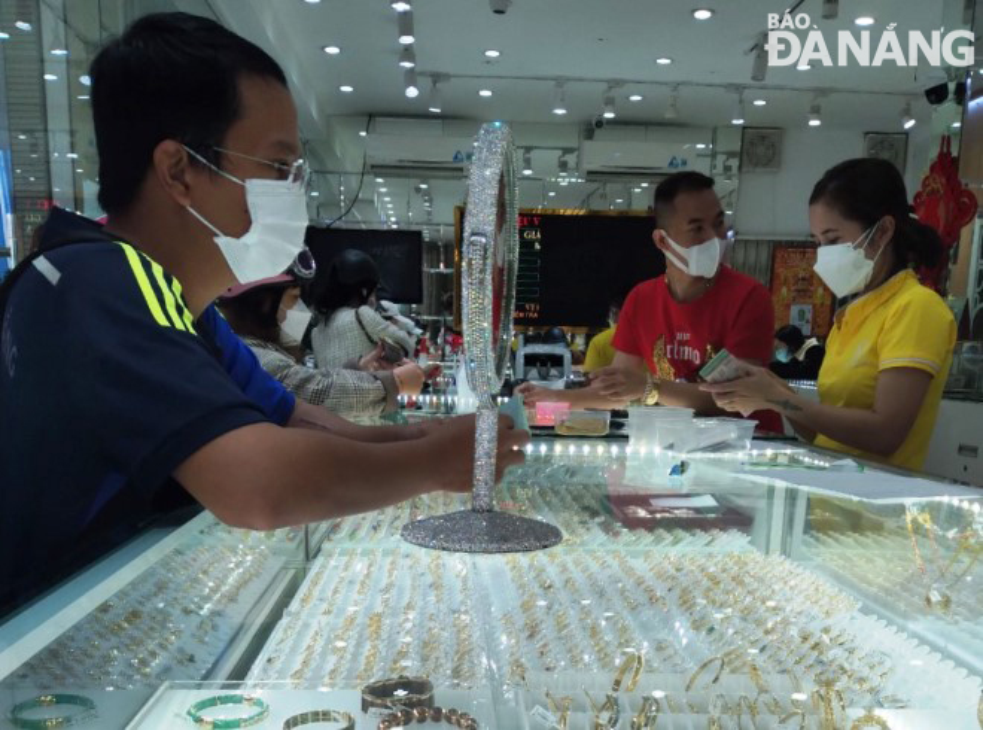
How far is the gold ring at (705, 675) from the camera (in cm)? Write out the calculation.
Edge pixels: (721, 656), (688, 691)
Actual size ≈ 5.1 cm
Size in the image = sqrt((721 - 688)^2 + (691 - 656)^2) = 48 px
Focal length ≈ 750 px
Depth = focal length * actual size / size in the image = 750 * 5.1 / 48 = 79.7 cm
